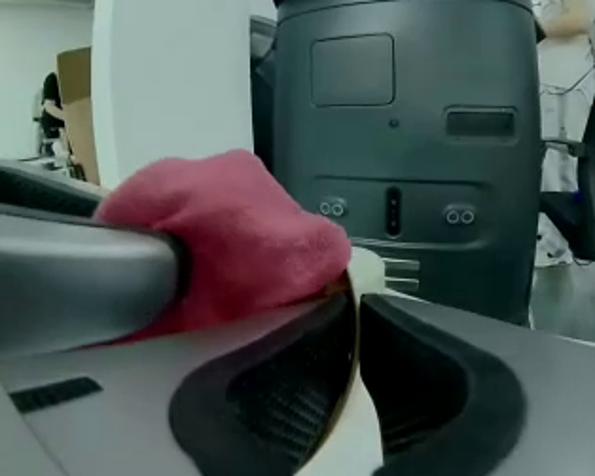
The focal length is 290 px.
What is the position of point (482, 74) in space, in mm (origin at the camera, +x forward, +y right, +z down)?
(352, 300, -254)

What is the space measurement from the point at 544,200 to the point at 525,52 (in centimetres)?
67.4

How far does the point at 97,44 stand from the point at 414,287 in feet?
2.329

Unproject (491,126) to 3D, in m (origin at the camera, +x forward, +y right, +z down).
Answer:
(0.380, 0.322, -0.172)

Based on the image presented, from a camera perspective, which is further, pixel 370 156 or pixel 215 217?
pixel 370 156

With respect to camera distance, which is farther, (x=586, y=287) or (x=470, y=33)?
(x=586, y=287)

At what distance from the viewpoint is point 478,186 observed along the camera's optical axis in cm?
42.8

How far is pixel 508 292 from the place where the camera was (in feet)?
1.635

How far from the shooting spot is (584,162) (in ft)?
1.537

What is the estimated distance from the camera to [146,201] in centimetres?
8.2

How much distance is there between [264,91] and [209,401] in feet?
2.846

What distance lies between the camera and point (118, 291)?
72 mm

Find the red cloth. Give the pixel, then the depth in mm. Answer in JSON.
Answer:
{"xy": [222, 232], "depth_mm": 89}

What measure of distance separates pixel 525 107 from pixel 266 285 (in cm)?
52.4

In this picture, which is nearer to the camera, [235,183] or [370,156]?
[235,183]

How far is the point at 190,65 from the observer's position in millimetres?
403

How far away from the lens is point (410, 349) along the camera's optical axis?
8.4 cm

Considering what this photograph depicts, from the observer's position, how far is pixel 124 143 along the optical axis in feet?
1.253
